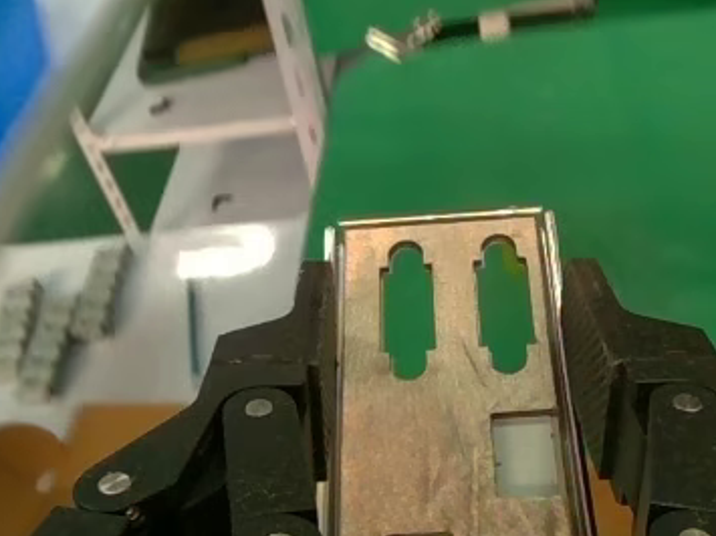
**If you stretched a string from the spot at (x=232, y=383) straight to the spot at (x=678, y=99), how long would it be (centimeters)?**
roughly 65.5 cm

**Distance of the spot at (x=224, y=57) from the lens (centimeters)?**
roughly 173.4 cm

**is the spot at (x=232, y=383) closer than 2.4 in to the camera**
no

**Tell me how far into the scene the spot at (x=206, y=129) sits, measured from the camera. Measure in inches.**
roughly 64.1 in

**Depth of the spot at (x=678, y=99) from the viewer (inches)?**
roughly 27.6 in

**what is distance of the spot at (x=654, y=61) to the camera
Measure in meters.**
roughly 0.742 m

